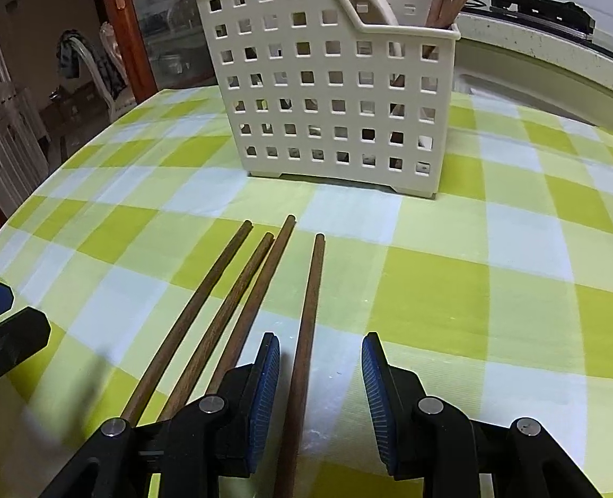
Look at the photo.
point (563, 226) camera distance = 16.9 cm
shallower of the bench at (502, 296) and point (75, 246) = the bench at (502, 296)
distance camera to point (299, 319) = 15.2 cm
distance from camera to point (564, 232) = 16.5 cm
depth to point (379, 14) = 17.0 cm
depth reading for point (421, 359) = 12.8 cm
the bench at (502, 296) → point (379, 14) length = 18.8 cm
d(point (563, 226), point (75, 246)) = 36.8 cm
